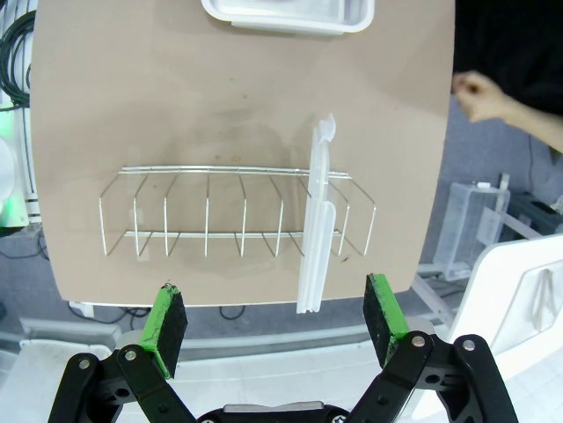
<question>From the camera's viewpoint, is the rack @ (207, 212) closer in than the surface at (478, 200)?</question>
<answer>Yes.</answer>
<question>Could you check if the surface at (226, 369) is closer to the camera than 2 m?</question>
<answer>Yes.</answer>
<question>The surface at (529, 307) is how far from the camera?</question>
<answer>70.4 cm.</answer>
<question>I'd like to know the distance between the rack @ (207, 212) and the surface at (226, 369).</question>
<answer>145.4 cm.</answer>
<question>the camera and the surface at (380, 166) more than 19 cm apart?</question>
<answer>Yes.</answer>
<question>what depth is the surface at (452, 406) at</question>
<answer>8.5 cm.</answer>
